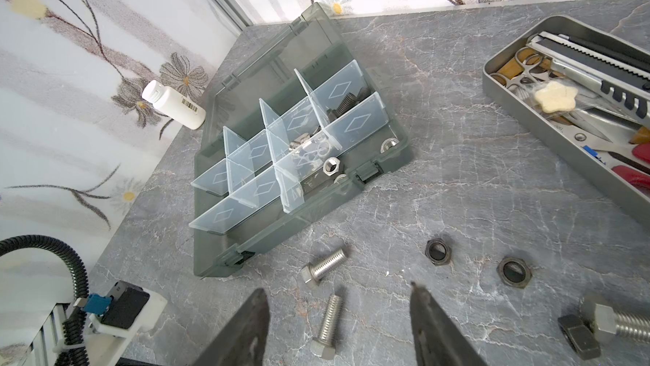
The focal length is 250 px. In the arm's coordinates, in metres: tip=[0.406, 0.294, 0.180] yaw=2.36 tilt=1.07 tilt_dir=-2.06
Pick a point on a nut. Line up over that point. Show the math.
Nut: at (584, 344)
Spot straight below the gripper: (422, 310)
Offset right in the picture ≈ 0.102 m
Offset up in the picture ≈ -0.020 m
Picture right, in the arm's axes = (cos(yaw), sin(yaw)) = (cos(2.36), sin(2.36)) = (-0.710, 0.704)
Picture up, in the arm's axes = (-sin(yaw), cos(yaw)) = (-0.704, -0.710)
Move = offset right × picture right + offset up × picture up = 0.102 × (-0.710, 0.704) + (-0.020) × (-0.704, -0.710) = (-0.058, 0.086) m
Target = tip + move = (0.406, 0.294) + (-0.058, 0.086) = (0.348, 0.380) m
Length of the move = √((-0.058)² + 0.086²) = 0.104 m
Already lined up (within 0.02 m)? 0.104 ≥ 0.02, so no
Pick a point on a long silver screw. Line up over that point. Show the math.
Long silver screw: at (322, 348)
Spot straight below the gripper: (422, 310)
Offset right in the picture ≈ -0.089 m
Offset up in the picture ≈ -0.027 m
Picture right, in the arm's axes = (cos(yaw), sin(yaw)) = (cos(2.36), sin(2.36)) = (-0.710, 0.704)
Picture up, in the arm's axes = (-sin(yaw), cos(yaw)) = (-0.704, -0.710)
Move = offset right × picture right + offset up × picture up = -0.089 × (-0.710, 0.704) + (-0.027) × (-0.704, -0.710) = (0.082, -0.043) m
Target = tip + move = (0.406, 0.294) + (0.082, -0.043) = (0.488, 0.251) m
Length of the move = √(0.082² + (-0.043)²) = 0.093 m
Already lined up (within 0.02 m)? 0.093 ≥ 0.02, so no
